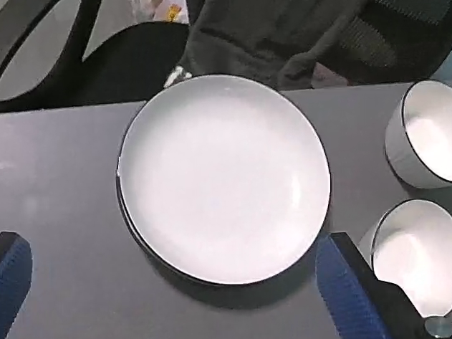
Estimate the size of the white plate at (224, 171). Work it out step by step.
Physical span ≈ 16.8 cm
Opposite edges: (223, 75), (223, 284)
Span in pixels = 284 - 75 = 209 px
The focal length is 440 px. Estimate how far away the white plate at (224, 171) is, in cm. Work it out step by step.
Depth = focal length · physical span / span in pixels = 440 · 16.8 / 209 = 35.4 cm
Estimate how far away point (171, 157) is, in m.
0.355
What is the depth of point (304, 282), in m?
0.348
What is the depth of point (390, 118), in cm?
43.0
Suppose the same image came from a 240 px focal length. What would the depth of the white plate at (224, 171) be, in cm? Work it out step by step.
Depth = focal length · physical span / span in pixels = 240 · 16.8 / 209 = 19.3 cm
